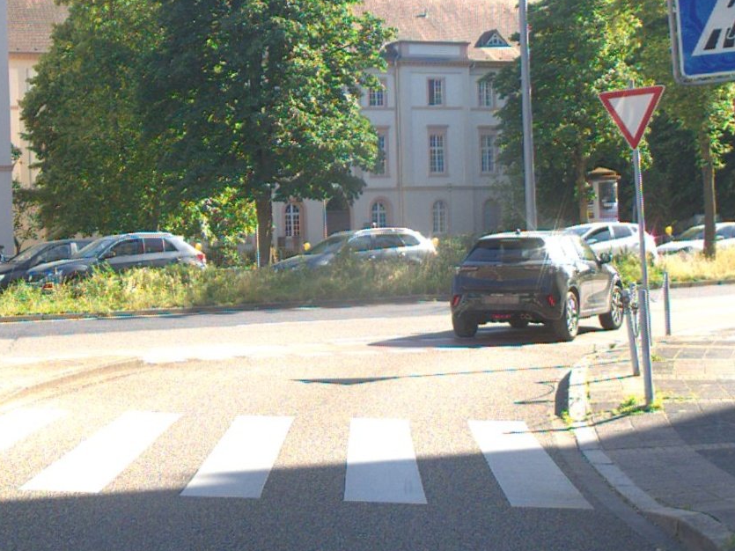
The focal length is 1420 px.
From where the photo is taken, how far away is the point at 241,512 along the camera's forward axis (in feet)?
26.9

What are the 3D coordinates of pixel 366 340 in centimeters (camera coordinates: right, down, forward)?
(-2, 92, 2146)

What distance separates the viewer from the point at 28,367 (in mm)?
16442

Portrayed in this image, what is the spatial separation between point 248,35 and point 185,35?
236 centimetres

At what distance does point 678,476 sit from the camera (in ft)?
31.4

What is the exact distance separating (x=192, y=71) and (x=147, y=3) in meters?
5.84

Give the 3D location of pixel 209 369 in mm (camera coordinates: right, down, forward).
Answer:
(-1883, 1066, 16844)

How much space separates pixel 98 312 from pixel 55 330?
317 centimetres

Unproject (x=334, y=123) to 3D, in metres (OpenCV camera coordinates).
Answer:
(-1.19, -5.20, 51.08)

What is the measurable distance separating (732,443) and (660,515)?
2955 mm

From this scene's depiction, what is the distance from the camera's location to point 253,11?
49433 millimetres

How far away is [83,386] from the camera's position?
14.6m

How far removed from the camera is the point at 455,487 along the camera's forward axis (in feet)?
30.4

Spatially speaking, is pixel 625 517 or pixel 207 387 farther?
pixel 207 387

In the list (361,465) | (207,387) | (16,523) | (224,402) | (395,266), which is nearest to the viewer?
(16,523)

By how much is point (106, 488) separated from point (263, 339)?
41.9 ft

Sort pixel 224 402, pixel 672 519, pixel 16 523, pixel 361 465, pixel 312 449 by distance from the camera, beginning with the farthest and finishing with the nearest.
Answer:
pixel 224 402
pixel 312 449
pixel 361 465
pixel 672 519
pixel 16 523

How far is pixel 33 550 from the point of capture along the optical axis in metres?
7.01

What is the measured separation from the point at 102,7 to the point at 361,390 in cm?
4643

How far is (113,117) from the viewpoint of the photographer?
5967cm

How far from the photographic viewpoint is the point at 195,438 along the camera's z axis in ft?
36.5

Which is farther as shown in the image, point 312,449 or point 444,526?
point 312,449

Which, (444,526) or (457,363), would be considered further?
(457,363)
